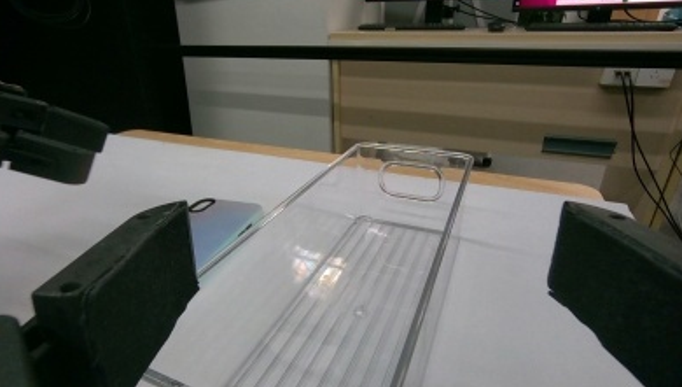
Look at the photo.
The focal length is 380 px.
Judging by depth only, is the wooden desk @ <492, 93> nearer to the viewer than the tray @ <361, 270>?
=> no
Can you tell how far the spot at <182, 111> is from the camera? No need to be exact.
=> about 1.6 m
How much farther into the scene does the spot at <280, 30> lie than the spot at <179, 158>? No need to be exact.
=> about 1.0 m
